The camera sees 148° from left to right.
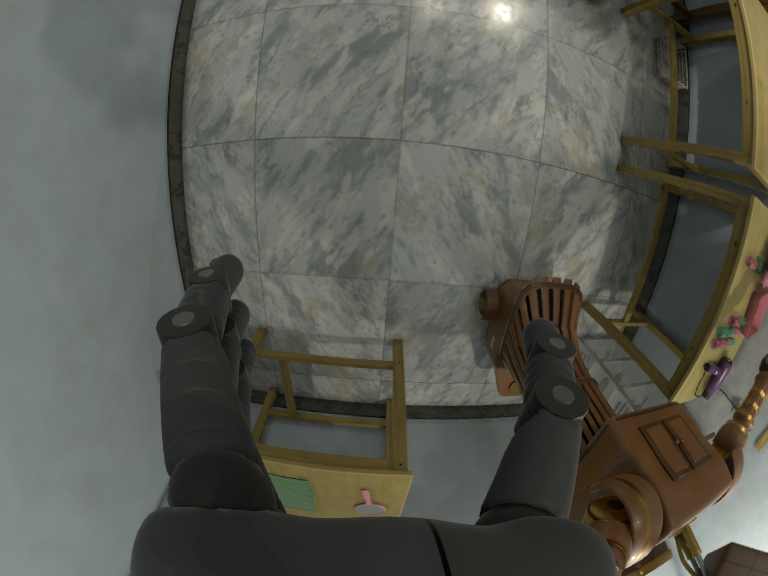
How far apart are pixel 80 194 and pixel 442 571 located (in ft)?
3.740

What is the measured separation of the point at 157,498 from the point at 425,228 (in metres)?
1.758

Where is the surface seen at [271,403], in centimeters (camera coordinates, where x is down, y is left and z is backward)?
(64.8, 63.2, -150.6)

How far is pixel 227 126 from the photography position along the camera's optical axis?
1018mm

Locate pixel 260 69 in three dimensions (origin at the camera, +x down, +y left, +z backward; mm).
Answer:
(-895, 506, -916)

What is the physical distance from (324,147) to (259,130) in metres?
0.294

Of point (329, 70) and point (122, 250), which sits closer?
point (122, 250)

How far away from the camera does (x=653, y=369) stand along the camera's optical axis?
32.24 inches

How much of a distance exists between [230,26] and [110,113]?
25.23 inches

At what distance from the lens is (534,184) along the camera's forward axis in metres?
1.114

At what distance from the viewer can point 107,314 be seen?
28.76 inches

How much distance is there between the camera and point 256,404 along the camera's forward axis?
1549mm

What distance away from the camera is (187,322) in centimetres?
6.7

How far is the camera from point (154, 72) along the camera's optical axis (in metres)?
0.709

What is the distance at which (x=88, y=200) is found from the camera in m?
0.590

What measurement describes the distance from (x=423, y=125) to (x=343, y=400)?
1484 mm

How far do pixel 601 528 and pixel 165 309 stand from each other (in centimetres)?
159.4

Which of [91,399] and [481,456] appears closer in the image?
[91,399]

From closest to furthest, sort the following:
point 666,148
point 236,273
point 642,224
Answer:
point 236,273, point 666,148, point 642,224

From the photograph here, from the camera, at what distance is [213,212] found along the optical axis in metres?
1.182

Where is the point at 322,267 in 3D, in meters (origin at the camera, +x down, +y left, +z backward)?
(-0.091, 0.272, -1.296)

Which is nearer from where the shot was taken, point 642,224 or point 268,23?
point 268,23

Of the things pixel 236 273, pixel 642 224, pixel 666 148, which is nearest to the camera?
pixel 236 273
